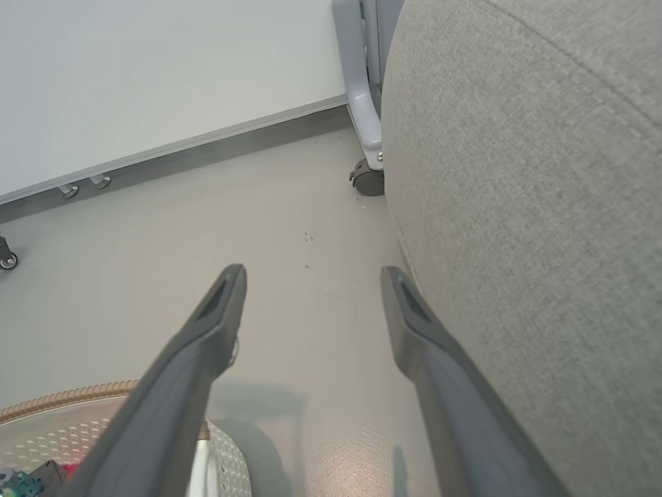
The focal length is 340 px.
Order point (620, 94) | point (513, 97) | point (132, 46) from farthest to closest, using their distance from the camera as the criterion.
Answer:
point (132, 46)
point (513, 97)
point (620, 94)

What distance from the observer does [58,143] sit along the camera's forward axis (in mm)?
588

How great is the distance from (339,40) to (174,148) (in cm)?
36.3

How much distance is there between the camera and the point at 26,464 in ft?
1.009

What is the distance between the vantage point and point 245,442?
1.217ft

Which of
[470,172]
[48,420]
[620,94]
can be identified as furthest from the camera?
[48,420]

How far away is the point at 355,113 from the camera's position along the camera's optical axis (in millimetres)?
570

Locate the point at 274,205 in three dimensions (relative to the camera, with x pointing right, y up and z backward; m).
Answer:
(-0.099, 0.075, -0.584)

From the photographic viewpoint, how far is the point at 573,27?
0.440ft

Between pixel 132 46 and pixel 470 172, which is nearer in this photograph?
pixel 470 172

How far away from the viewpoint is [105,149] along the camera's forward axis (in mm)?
616

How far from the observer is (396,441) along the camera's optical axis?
1.147 feet

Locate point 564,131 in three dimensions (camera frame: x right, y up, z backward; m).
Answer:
(0.083, 0.042, -0.126)

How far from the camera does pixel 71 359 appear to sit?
0.475m

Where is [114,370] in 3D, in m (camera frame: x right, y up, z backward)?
(-0.307, -0.174, -0.453)

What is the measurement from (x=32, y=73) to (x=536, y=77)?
0.700m

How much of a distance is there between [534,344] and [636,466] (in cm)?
4.5

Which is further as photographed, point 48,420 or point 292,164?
point 292,164

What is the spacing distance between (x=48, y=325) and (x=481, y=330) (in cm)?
65.6

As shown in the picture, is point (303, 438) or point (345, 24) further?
point (345, 24)

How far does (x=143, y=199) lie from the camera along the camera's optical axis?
671 mm

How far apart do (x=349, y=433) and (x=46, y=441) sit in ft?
1.009

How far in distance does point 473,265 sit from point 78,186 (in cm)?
88.8
